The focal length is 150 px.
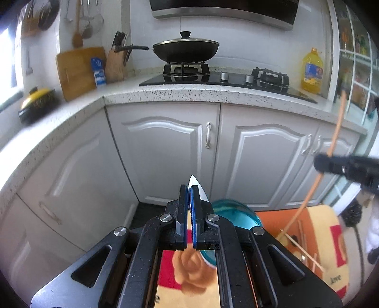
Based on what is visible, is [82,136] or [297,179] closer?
[82,136]

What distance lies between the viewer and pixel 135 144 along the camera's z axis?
61.1 cm

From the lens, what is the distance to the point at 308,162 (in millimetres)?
541

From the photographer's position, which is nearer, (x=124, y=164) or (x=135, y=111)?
(x=135, y=111)

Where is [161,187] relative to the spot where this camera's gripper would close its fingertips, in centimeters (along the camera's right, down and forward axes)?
(-14.3, 14.2, 64.7)

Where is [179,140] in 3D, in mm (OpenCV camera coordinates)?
(-29, -58, 566)

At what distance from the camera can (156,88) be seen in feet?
1.481

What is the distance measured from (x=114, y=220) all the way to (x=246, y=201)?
2.404ft

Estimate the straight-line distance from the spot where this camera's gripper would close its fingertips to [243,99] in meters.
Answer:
0.392

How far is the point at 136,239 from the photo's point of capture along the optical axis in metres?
0.069

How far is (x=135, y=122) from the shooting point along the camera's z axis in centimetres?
54.1

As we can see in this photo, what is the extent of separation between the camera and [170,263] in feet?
0.869

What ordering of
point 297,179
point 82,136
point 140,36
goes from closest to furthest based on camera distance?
point 82,136 < point 297,179 < point 140,36

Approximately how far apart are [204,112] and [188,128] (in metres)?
0.088

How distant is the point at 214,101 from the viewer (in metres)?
0.431

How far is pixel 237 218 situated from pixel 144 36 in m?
1.141

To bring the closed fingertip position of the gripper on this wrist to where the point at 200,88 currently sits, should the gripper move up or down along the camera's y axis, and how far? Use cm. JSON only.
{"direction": "up", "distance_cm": 24.2}

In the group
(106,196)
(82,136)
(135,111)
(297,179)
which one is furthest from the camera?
(297,179)

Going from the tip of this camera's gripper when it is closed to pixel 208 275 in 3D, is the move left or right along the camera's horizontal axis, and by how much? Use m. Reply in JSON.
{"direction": "right", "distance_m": 0.046}

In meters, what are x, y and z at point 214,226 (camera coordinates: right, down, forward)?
(0.016, 0.040, 0.074)

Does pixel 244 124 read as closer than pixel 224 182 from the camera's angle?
Yes

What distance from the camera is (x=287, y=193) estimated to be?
69.7cm

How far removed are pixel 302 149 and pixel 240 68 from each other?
66.4cm

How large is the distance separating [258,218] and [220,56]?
3.150 feet

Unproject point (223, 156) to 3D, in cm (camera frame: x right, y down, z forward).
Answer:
(15.0, 0.7, 59.1)

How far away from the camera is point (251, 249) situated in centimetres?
6.3

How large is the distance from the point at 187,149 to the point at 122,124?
11.39 inches
